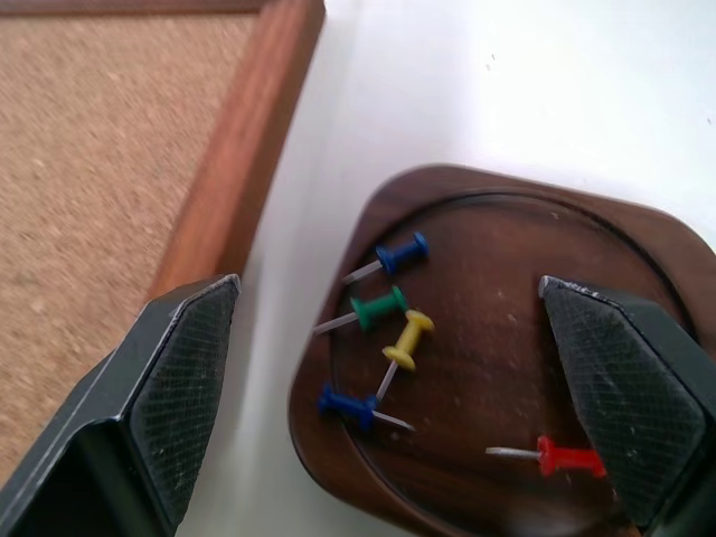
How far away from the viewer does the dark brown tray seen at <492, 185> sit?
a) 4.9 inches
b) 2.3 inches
a

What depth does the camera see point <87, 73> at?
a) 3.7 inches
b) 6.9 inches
b

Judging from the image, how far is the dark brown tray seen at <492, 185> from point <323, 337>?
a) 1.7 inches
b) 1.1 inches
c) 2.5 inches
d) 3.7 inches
c

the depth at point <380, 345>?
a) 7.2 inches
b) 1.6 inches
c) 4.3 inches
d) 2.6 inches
c

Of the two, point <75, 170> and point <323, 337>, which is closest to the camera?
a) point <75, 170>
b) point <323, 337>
b

